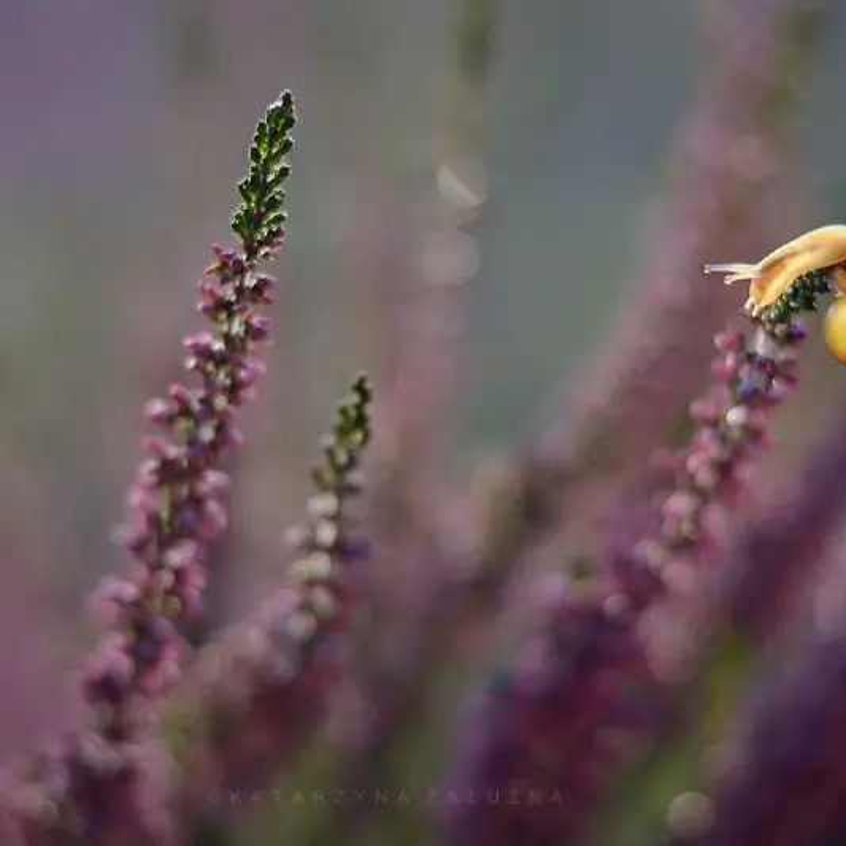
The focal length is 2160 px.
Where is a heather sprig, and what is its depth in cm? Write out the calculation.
Pixel: (283, 638)
Endpoints: (203, 822), (369, 381)
Apparent size = √((369 - 203)² + (822 - 381)²) = 471 px
True size ≈ 5.6 cm
Distance from the camera = focal length × true size / apparent size = 2160 × 5.6 / 471 = 25.7 cm
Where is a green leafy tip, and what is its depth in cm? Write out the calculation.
Pixel: (265, 181)
Endpoints: (251, 259), (284, 91)
Apparent size = √((284 - 251)² + (259 - 91)²) = 171 px
True size ≈ 1.5 cm
Distance from the camera = focal length × true size / apparent size = 2160 × 1.5 / 171 = 18.9 cm
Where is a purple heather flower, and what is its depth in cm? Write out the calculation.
Pixel: (611, 615)
Endpoints: (483, 843), (821, 272)
Apparent size = √((821 - 483)² + (843 - 272)²) = 664 px
True size ≈ 7.8 cm
Distance from the camera = focal length × true size / apparent size = 2160 × 7.8 / 664 = 25.4 cm
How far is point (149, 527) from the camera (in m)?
0.219
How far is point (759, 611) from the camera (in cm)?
29.7
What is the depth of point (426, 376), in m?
0.309
